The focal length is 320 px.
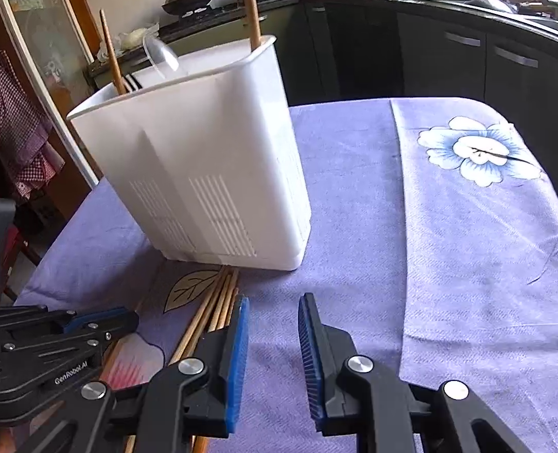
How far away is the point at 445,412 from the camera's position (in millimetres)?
59

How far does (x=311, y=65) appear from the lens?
1.736 meters

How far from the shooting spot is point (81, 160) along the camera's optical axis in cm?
113.3

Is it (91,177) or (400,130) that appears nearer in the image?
(400,130)

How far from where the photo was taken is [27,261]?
5.246 feet

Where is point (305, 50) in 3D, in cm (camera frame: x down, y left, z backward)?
(-103.6, -16.2, -166.0)

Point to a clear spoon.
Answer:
[161, 55]

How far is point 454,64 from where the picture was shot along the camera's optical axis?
0.708 metres

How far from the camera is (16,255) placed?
102.9 centimetres

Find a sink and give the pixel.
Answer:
[529,19]

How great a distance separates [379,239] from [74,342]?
0.223 m

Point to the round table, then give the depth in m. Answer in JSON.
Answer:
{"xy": [504, 276], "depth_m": 0.183}

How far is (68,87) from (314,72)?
1.393 m

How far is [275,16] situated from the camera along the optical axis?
1479 mm

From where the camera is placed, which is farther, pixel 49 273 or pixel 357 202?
pixel 49 273

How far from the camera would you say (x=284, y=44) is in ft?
5.274

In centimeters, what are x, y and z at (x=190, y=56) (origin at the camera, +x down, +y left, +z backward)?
(-11.0, 5.6, -17.9)

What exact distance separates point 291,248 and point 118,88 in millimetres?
176

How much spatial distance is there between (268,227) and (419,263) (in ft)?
0.366

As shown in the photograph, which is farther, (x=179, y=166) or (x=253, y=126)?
(x=179, y=166)
